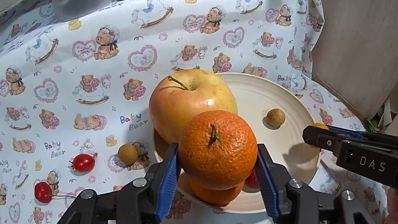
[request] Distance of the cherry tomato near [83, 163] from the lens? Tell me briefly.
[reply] From the viewpoint of this photo, the cherry tomato near [83, 163] is 161 millimeters away.
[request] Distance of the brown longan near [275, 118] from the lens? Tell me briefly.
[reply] From the viewpoint of this photo, the brown longan near [275, 118] is 220 millimeters away.
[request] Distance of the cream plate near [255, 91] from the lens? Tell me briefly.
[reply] From the viewpoint of this photo, the cream plate near [255, 91] is 269 millimeters away.
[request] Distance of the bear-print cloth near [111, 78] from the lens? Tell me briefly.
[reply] From the viewpoint of this photo, the bear-print cloth near [111, 78] is 194 millimeters away.
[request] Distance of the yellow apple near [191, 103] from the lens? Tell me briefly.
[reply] From the viewpoint of this photo, the yellow apple near [191, 103] is 156 millimeters away.
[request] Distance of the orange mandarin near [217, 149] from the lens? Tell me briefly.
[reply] From the viewpoint of this photo, the orange mandarin near [217, 149] is 95 millimeters away.
